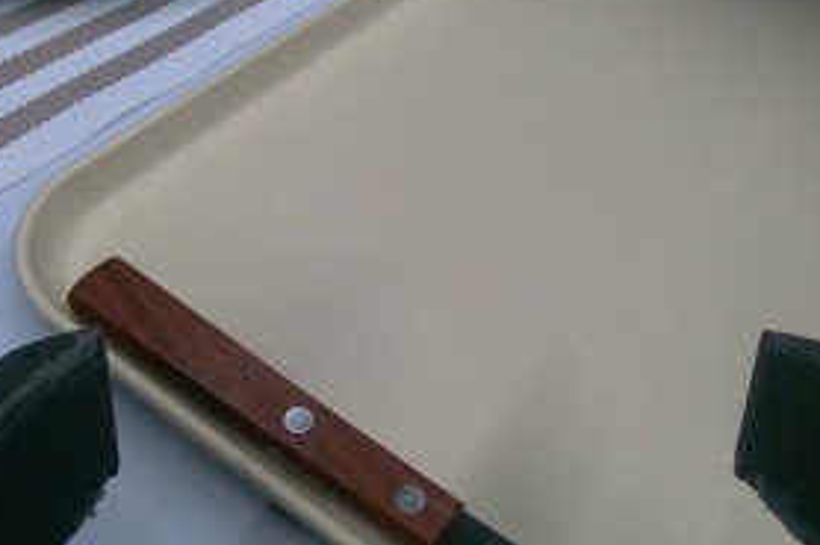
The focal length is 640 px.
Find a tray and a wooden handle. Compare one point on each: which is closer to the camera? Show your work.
Tray: at (573, 166), depth ≈ 20.9 cm
Wooden handle: at (166, 337), depth ≈ 14.0 cm
Compare the depths: 14.0 < 20.9
Closer: wooden handle
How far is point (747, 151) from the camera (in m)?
0.227
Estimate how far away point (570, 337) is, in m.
0.167
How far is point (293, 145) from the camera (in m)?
0.196
